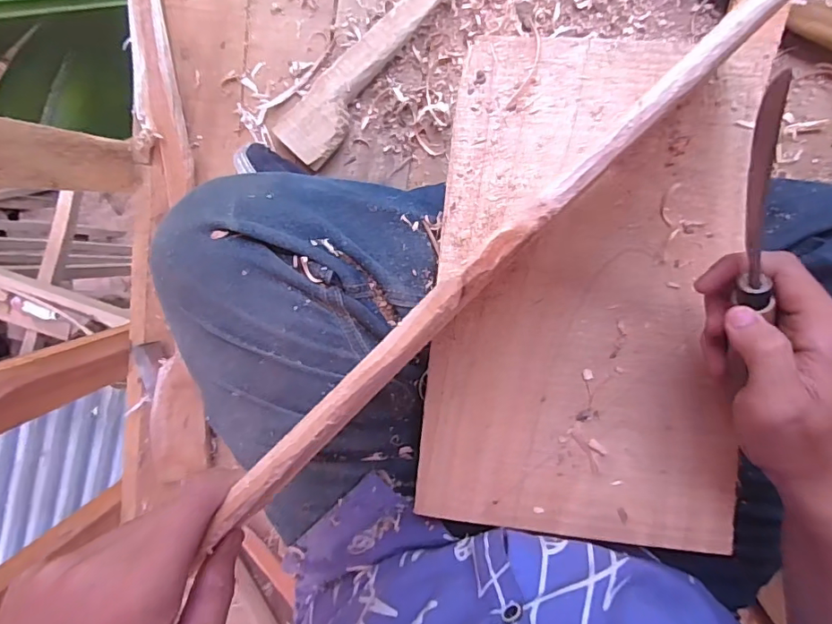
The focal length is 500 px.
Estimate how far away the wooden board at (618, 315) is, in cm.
33.0
